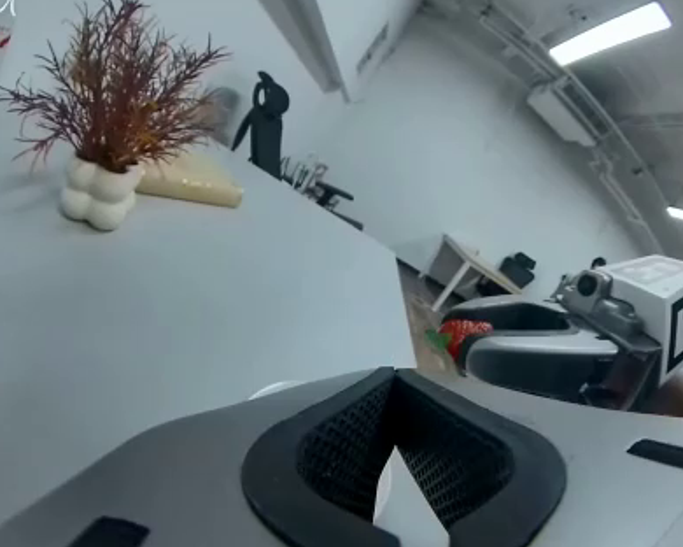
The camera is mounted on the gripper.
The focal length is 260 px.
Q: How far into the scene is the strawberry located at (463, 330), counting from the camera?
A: Approx. 0.15 m
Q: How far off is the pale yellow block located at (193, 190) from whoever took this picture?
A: Approx. 0.46 m
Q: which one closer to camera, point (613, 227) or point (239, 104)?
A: Point (239, 104)
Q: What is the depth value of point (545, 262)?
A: Approx. 3.36 m
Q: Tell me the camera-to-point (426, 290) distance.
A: Approx. 3.34 m
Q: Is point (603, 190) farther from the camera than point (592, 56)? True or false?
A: True
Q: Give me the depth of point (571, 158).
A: Approx. 2.69 m
